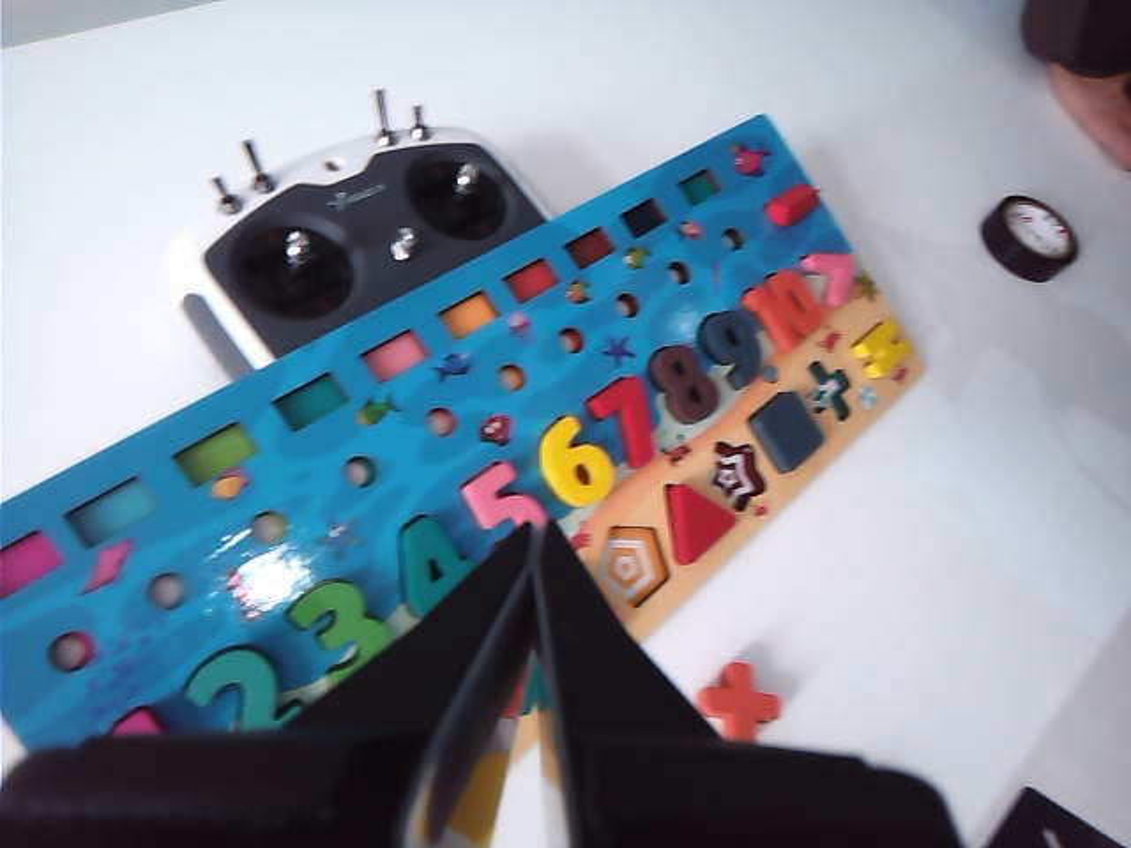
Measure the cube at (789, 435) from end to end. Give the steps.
Physical size ~ 3.4 cm
Edges: (766, 402), (807, 460)
Apparent size = sqrt((807 - 766)**2 + (460 - 402)**2) = 71 px
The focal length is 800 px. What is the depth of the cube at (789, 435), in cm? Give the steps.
Distance = focal length * physical size / apparent size = 800 * 3.4 / 71 = 38.3 cm
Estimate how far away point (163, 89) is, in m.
0.439
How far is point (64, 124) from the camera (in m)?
0.410
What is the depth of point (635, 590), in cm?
33.0
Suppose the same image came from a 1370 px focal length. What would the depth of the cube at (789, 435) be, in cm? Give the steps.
Distance = focal length * physical size / apparent size = 1370 * 3.4 / 71 = 65.6 cm
